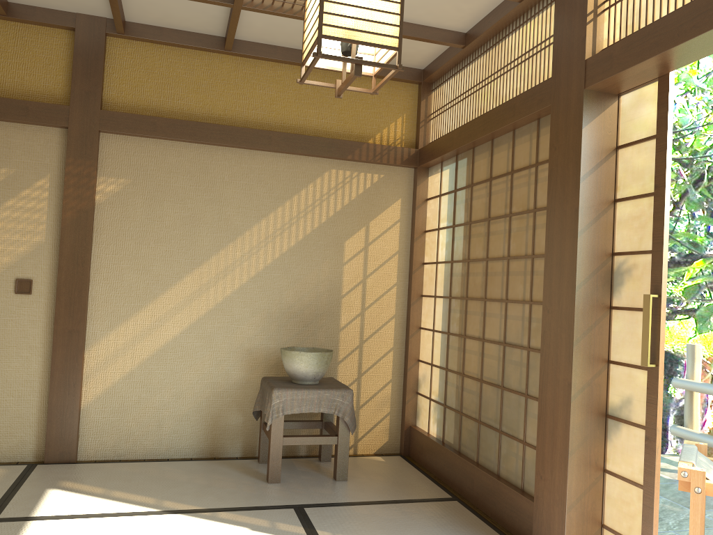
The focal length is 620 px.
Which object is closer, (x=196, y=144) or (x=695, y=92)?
(x=196, y=144)

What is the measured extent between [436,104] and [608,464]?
2940 millimetres

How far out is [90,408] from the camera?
4182 millimetres

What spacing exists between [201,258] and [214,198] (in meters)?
0.44

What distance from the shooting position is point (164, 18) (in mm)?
4153

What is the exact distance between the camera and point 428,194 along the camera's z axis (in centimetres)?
481

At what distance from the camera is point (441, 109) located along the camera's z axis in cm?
465

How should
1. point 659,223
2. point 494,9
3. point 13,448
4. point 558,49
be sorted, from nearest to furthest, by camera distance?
point 659,223 → point 558,49 → point 494,9 → point 13,448

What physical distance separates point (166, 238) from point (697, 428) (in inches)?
192

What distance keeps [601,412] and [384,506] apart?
140 centimetres

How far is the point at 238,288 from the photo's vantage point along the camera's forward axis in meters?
4.48

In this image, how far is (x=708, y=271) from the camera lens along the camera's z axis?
7.85 metres

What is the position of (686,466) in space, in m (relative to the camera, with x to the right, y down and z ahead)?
(1.56, 0.94, 2.92)

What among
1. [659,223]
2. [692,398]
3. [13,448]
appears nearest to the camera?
[659,223]

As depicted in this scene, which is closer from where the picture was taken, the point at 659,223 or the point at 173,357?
the point at 659,223

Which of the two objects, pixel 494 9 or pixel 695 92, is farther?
pixel 695 92

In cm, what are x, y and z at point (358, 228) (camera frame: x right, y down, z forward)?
(1, -30, 474)

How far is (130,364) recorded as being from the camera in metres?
4.26

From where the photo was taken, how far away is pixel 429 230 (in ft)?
15.5

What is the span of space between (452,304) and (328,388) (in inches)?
40.5

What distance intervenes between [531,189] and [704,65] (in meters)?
6.24

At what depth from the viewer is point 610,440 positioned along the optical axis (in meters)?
2.83

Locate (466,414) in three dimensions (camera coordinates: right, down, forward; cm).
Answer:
(71, 94, 396)
